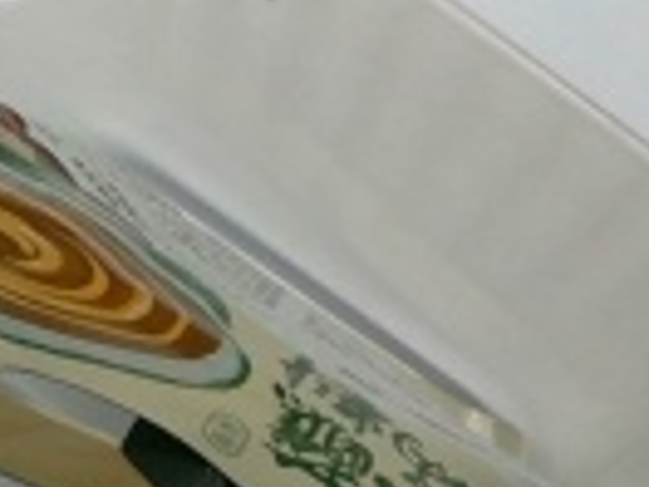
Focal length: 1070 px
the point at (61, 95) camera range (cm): 21.3
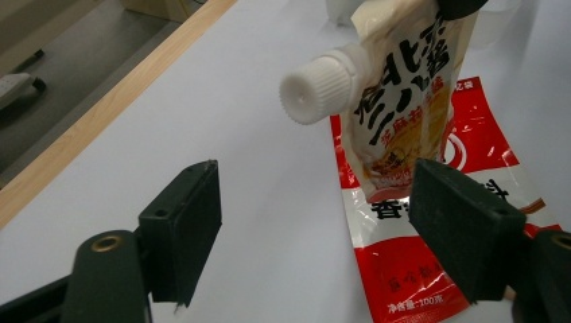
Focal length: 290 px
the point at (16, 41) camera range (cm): 106.0
